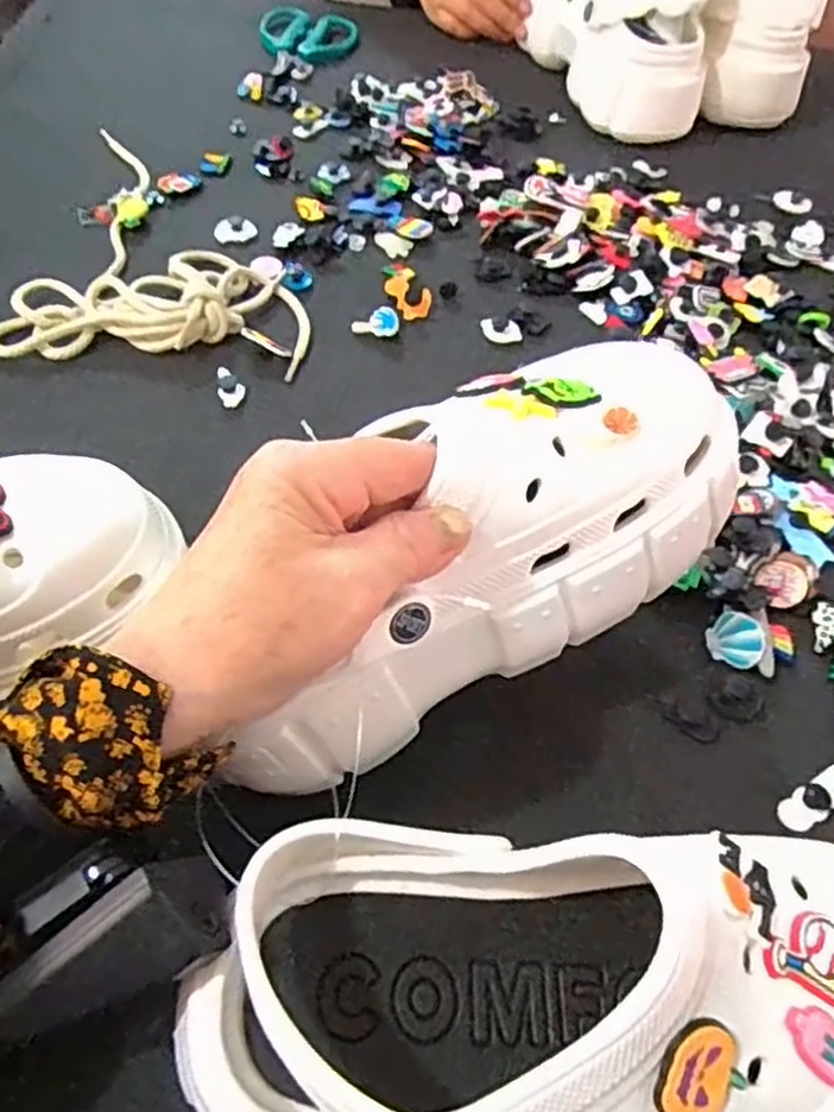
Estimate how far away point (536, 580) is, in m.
0.250
